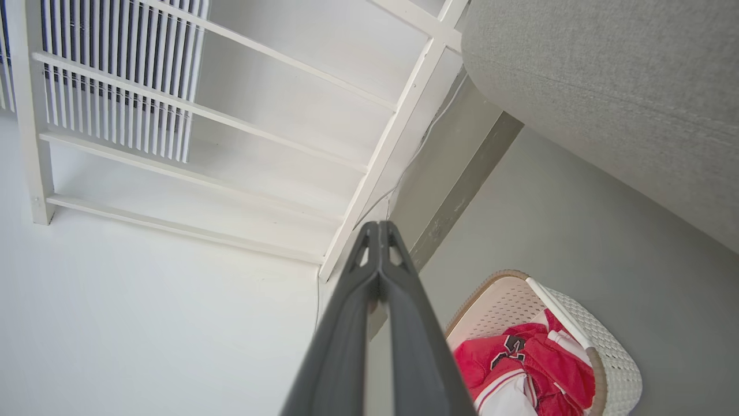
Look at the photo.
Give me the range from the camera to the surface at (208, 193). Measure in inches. approx. 37.0 inches
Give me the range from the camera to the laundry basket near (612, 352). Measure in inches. approx. 12.8 inches
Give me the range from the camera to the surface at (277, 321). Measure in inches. approx. 37.9 inches
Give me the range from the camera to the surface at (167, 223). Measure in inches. approx. 34.4 inches
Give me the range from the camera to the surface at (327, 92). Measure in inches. approx. 36.6 inches
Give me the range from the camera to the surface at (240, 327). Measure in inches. approx. 36.2 inches
